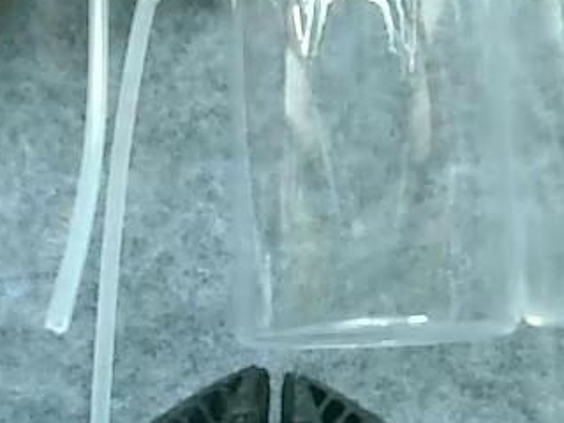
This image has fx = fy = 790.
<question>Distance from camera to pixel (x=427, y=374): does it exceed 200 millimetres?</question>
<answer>no</answer>
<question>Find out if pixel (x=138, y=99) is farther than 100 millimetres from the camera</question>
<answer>yes</answer>
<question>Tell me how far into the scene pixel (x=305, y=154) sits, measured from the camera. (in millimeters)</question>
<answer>143 millimetres</answer>
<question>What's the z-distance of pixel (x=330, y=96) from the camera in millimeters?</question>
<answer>145 millimetres</answer>
